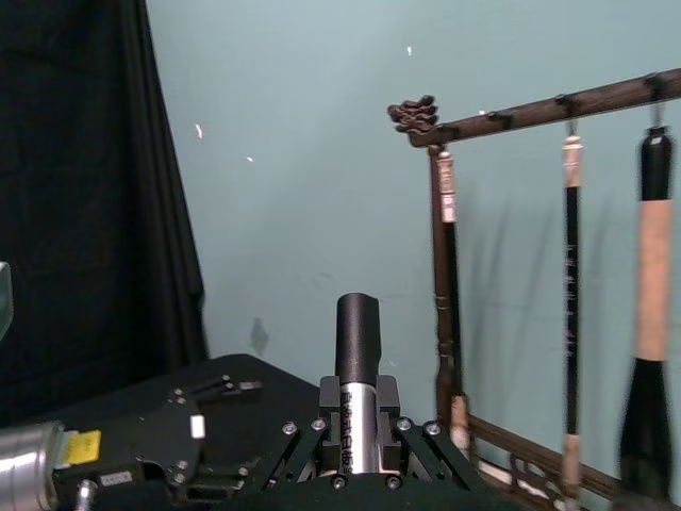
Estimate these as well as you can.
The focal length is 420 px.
Can you tell if the surface at (x=197, y=470) is more than 200 mm away from the camera? True or false?
Answer: true
What's the z-distance of the surface at (x=477, y=316) from the camera in millimetres? A rough figure will do. Number only.
Answer: 437
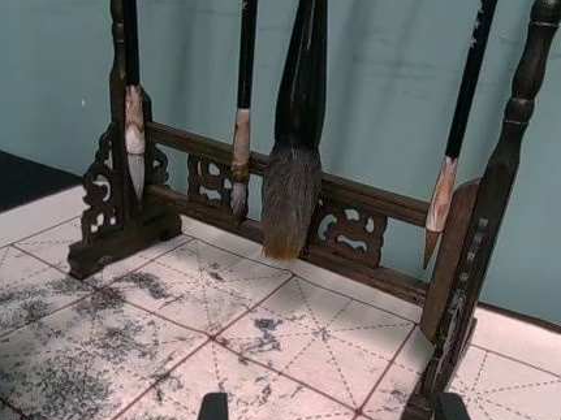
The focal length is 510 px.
Can you tell if the surface at (x=232, y=86) is more than 200 mm away from the camera? True or false?
Answer: true
What's the z-distance of the surface at (x=277, y=199) from the camera in millimetres? A rough figure will do. Number only.
Answer: 277
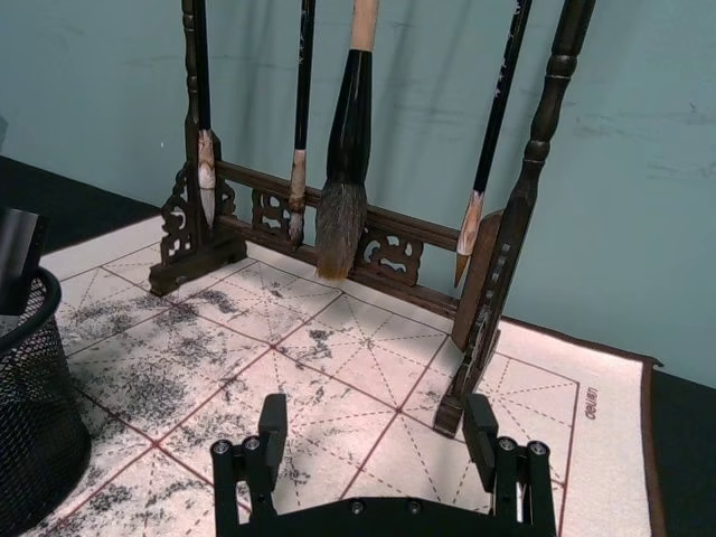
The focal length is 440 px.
Can you tell if the surface at (x=458, y=250) is more than 100 mm away from the camera? True or false?
Answer: true
What's the z-distance of the surface at (x=161, y=402) from the camera in millimetres? A rough figure will do. Number only.
Answer: 261
